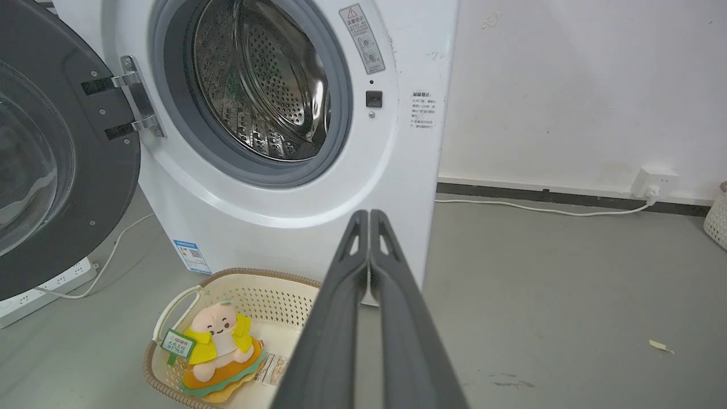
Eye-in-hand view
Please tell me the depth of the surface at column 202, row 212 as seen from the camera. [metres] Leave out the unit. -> 0.58
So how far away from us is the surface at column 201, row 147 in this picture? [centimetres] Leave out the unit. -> 51
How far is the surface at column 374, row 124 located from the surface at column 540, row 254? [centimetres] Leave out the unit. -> 65
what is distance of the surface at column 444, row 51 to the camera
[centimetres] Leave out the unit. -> 31
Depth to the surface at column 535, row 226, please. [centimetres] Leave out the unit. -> 86
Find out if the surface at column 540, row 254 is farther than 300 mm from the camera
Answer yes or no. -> yes
